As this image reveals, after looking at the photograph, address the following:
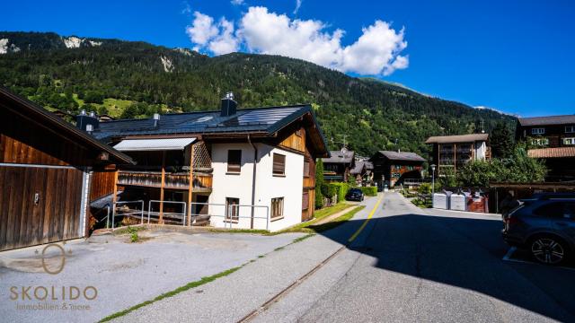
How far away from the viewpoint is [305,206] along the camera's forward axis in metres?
24.5

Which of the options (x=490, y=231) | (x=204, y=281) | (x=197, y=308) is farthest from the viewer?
(x=490, y=231)

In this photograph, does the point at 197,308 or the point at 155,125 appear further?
the point at 155,125

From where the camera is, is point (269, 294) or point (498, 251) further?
point (498, 251)

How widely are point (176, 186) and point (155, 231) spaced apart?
3922mm

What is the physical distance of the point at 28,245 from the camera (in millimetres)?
9039

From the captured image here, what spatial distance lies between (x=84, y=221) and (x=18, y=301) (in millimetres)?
5978

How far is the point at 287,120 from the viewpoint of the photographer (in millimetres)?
17500

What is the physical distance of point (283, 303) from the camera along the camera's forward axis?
5383 mm

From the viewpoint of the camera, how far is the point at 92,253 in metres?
8.62

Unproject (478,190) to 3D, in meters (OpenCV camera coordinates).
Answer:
(18.91, 2.89, 31.59)

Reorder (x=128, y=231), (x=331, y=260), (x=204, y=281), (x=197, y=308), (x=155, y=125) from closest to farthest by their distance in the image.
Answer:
(x=197, y=308)
(x=204, y=281)
(x=331, y=260)
(x=128, y=231)
(x=155, y=125)

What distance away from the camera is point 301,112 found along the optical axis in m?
19.4

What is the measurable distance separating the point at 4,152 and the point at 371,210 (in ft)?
85.6

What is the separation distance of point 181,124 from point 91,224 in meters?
8.65

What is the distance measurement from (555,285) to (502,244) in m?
5.56

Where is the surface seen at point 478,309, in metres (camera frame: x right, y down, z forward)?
(3.06, 2.39, 5.12)

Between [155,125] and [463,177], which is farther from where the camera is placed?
[463,177]

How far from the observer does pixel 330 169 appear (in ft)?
214

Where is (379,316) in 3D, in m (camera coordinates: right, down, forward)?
(1.41, 2.38, 4.89)

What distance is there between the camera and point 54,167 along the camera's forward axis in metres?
9.81

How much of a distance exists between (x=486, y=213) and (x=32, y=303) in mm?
31067

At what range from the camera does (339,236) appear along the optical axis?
12.8 meters
